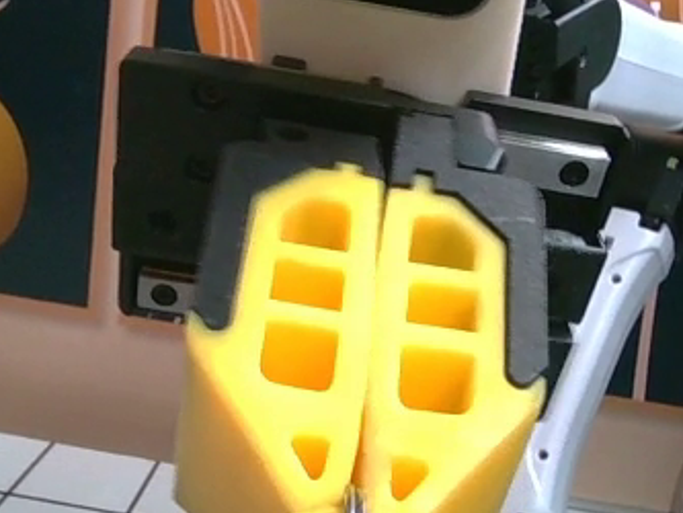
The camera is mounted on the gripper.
* **distance camera to the spot at pixel (253, 323):** 4 in
* **viewer distance to the spot at pixel (368, 460):** 4 in
* **the spot at pixel (480, 421) z-depth:** 4 in
* **more distant: the spot at pixel (526, 48) or the spot at pixel (386, 64):** The spot at pixel (526, 48)
